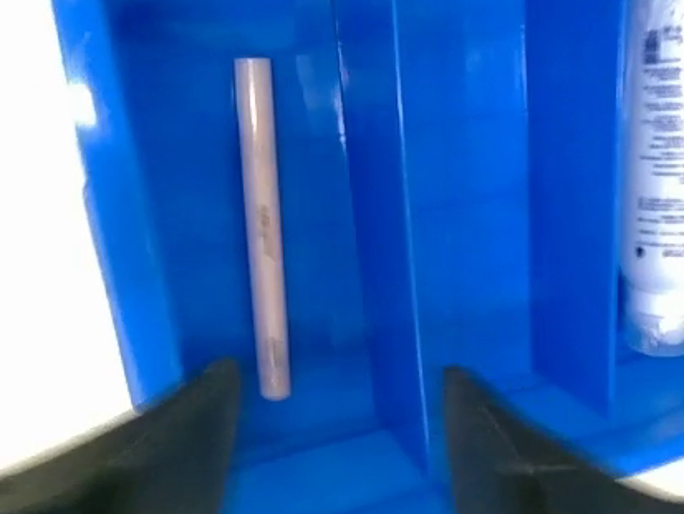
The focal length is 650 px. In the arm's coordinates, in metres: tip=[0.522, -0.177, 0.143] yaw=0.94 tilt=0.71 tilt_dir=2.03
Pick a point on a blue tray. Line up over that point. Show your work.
Blue tray: pixel (106, 198)
Going straight down, the gripper lands at: (240, 274)
Offset right in the picture ≈ -0.046 m
Offset up in the picture ≈ 0.039 m
Picture right, in the arm's axes = (cos(yaw), sin(yaw)) = (cos(0.94), sin(0.94)) = (0.590, 0.808)
Picture up, in the arm's axes = (-sin(yaw), cos(yaw)) = (-0.808, 0.590)
Move = offset right · picture right + offset up · picture up = -0.046 · (0.590, 0.808) + 0.039 · (-0.808, 0.590) = (-0.059, -0.014) m
New position = tip + move = (0.522, -0.177) + (-0.059, -0.014) = (0.463, -0.191) m
Length of the move = √((-0.059)² + (-0.014)²) = 0.061 m
Lined up to begin with (within 0.02 m)? 0.061 ≥ 0.02, so no
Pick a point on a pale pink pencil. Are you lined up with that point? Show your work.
Pale pink pencil: pixel (262, 223)
Going straight down, the gripper lands at: (240, 274)
Offset right in the picture ≈ 0.007 m
Offset up in the picture ≈ 0.021 m
Picture right, in the arm's axes = (cos(yaw), sin(yaw)) = (cos(0.94), sin(0.94)) = (0.590, 0.808)
Picture up, in the arm's axes = (-sin(yaw), cos(yaw)) = (-0.808, 0.590)
Move = offset right · picture right + offset up · picture up = 0.007 · (0.590, 0.808) + 0.021 · (-0.808, 0.590) = (-0.013, 0.018) m
New position = tip + move = (0.522, -0.177) + (-0.013, 0.018) = (0.509, -0.159) m
Length of the move = √((-0.013)² + 0.018²) = 0.022 m
Lined up (within 0.02 m)? 0.022 ≥ 0.02, so no
